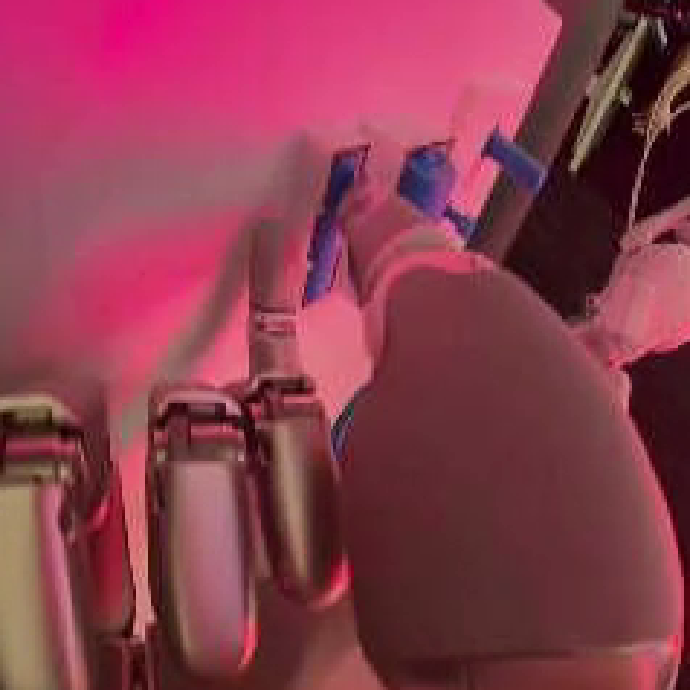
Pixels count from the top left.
Give me the depth of pixel (x=503, y=105). Report lengths in centimetres.

23.9 cm.

Give me the depth of pixel (x=331, y=381). Report lengths in centimetres.

26.8 cm.

Give me the depth of pixel (x=369, y=39). Report lengths in centimetres.

11.3 cm.

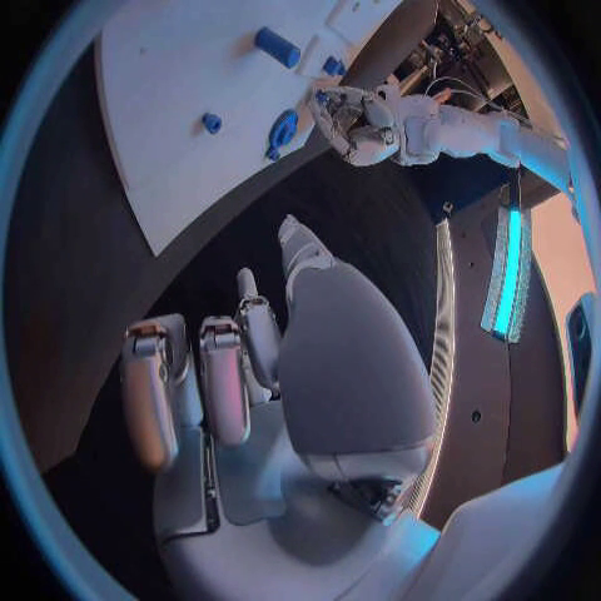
Give me the depth of pixel (x=229, y=129). Report lengths in centimetres.

14.5 cm.

Give me the depth of pixel (x=147, y=247). Report lengths in centimetres.

16.6 cm.

Give me the depth of pixel (x=205, y=266). Report lengths in centimetres.

29.6 cm.

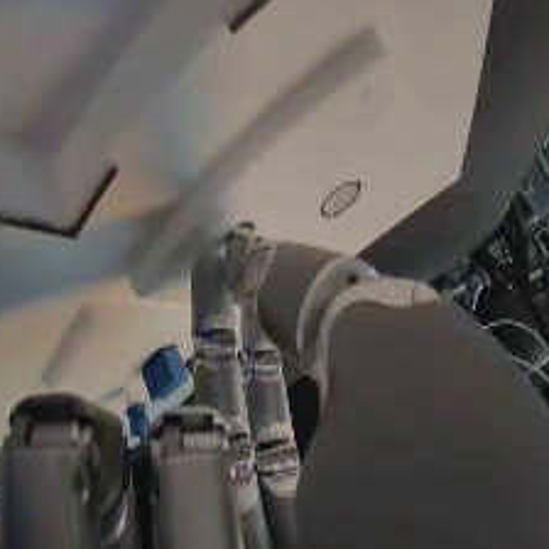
Give me the depth of pixel (x=82, y=332). Report lengths in centimetres.

13.0 cm.

Give me the depth of pixel (x=133, y=167). Report lengths in centimetres.

8.9 cm.

Give me the depth of pixel (x=224, y=229). Report lengths in centimetres.

13.0 cm.

